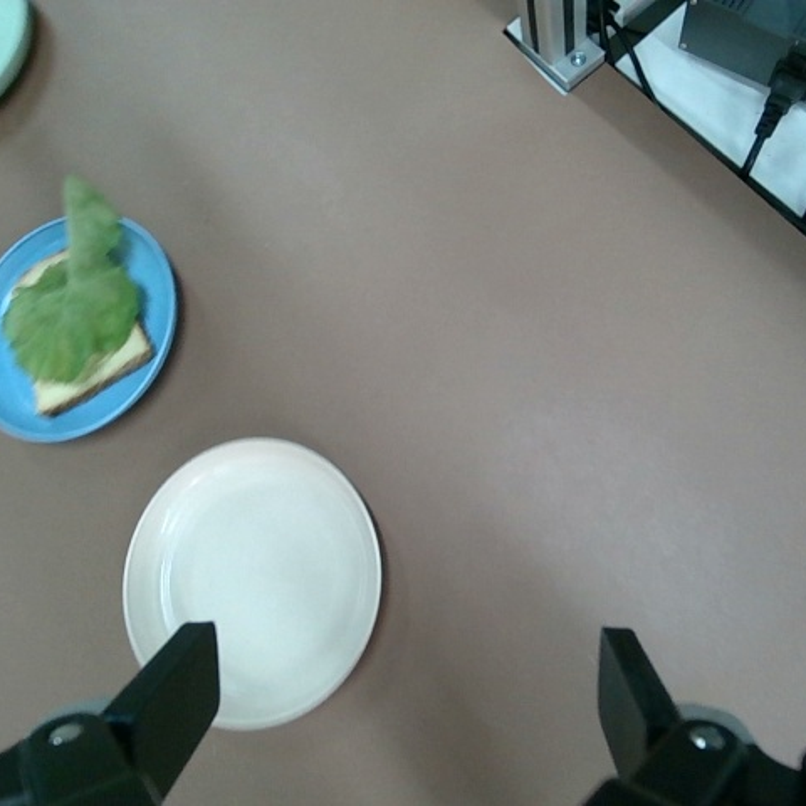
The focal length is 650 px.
**Question:** Am I to the right of the cream plate at column 252, row 580, meaning I should slide left? Yes or no?
**Answer:** yes

